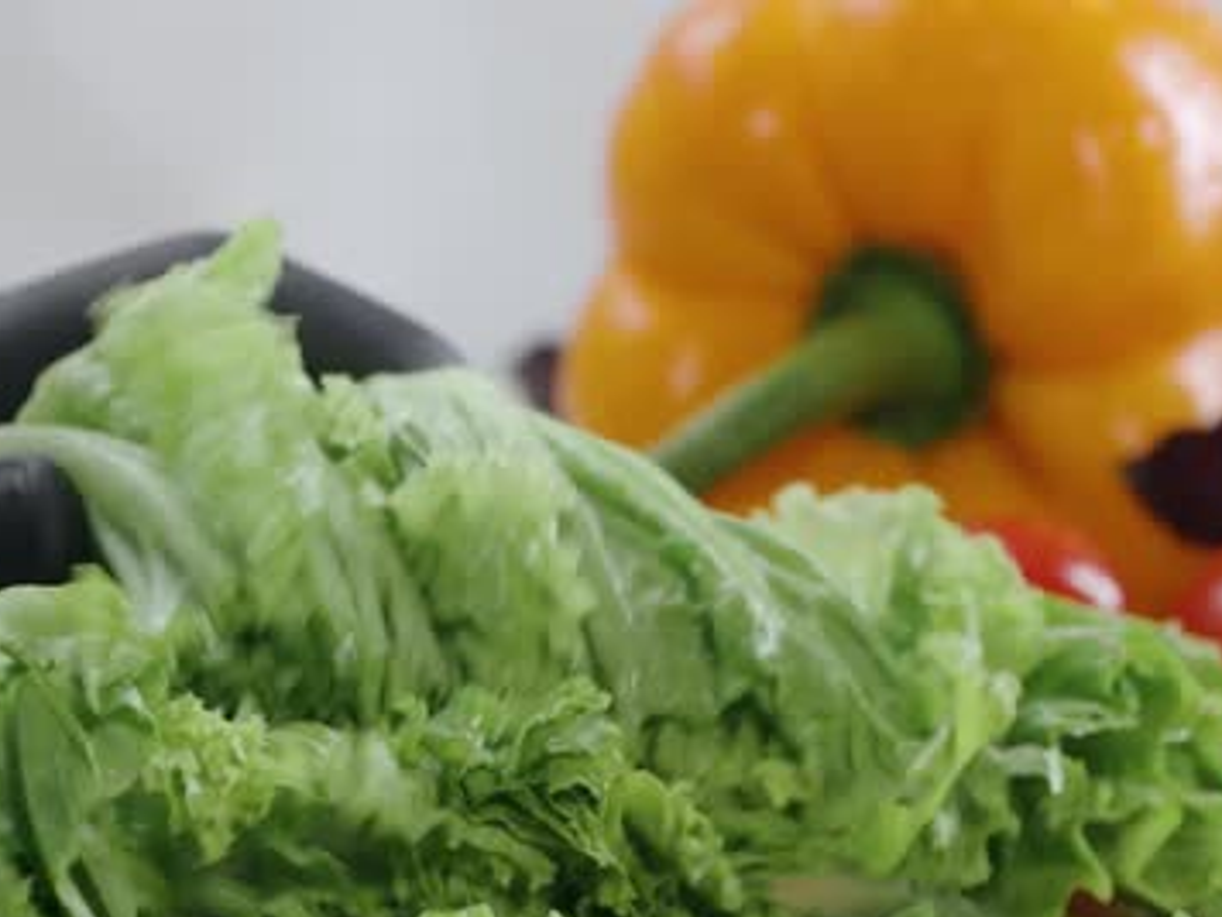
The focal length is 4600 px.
1. Give me the direct distance from the pepper green stem located at (x=846, y=372) to the curly lettuce leaf located at (x=653, y=619). I need it in mm.
173 mm
2. depth of the pepper green stem located at (x=846, y=372)
I need it in mm.
607 mm
3. Q: distance between the point at (x=598, y=654) and the point at (x=121, y=427) (mm)?
49 mm
4. farther from camera: the point at (x=121, y=427) than the point at (x=873, y=63)? Yes or no?
no
5. Taking depth into account, what's the distance between the point at (x=873, y=63) and the point at (x=894, y=695) (mm)?
180 mm
